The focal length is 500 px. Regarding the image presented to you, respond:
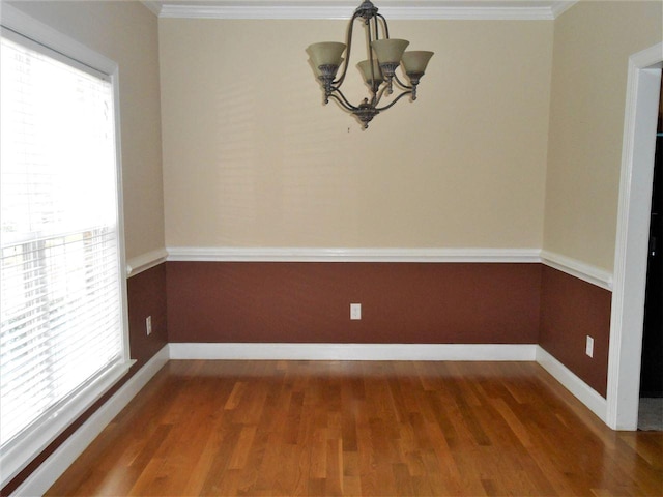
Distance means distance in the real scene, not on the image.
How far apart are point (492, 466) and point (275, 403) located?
1.37 meters

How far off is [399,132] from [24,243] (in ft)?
8.53

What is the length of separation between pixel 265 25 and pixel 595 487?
3.51m

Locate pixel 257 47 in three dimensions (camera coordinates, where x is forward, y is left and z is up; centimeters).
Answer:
(372, 55, 149)

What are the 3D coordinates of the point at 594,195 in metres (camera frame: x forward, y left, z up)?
(3.11, -1.63, 0.33)

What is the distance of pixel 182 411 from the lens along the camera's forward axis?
310 centimetres

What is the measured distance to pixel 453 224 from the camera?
12.6ft

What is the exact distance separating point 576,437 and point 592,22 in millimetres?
2507

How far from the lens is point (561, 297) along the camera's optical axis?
3.56 meters

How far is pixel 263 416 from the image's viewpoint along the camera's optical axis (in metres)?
3.03

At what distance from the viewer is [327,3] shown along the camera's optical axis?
3.57 metres

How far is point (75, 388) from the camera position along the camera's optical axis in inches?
101

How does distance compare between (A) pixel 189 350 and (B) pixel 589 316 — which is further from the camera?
(A) pixel 189 350

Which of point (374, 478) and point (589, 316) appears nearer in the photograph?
point (374, 478)

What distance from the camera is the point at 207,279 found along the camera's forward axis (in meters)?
3.96

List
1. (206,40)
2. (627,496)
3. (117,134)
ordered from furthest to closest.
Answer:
(206,40) > (117,134) > (627,496)

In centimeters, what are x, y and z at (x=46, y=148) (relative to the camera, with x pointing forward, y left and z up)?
(228, 130, 45)

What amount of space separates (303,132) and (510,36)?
1682mm

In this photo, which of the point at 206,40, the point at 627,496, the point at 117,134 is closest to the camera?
the point at 627,496

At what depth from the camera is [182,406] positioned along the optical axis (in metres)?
3.17

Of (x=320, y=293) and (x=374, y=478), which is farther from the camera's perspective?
(x=320, y=293)

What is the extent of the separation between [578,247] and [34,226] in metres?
3.14

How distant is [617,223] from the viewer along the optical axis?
2.82m
